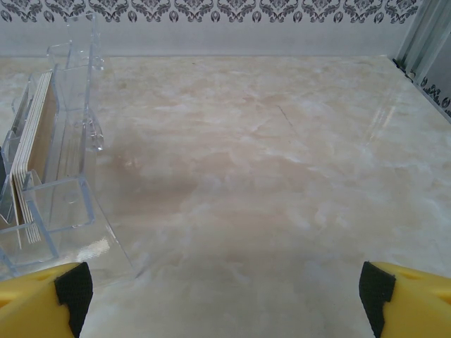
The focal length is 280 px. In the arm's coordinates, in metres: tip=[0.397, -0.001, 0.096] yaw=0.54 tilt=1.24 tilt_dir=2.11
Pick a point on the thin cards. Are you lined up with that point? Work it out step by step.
Thin cards: pixel (35, 148)
Where the gripper would land if it went straight down: below the image
Error right in the image ≈ -0.089 m
Error up in the image ≈ 0.057 m
Image right, in the arm's axes = (cos(yaw), sin(yaw)) = (cos(0.54), sin(0.54)) = (0.858, 0.514)
Image up, in the arm's axes = (-sin(yaw), cos(yaw)) = (-0.514, 0.858)
Move = error right × image right + error up × image up = -0.089 × (0.858, 0.514) + 0.057 × (-0.514, 0.858) = (-0.106, 0.003) m
Target = tip + move = (0.397, -0.001) + (-0.106, 0.003) = (0.291, 0.002) m
Length of the move = √((-0.106)² + 0.003²) = 0.106 m
Lined up (within 0.02 m)? 0.106 ≥ 0.02, so no
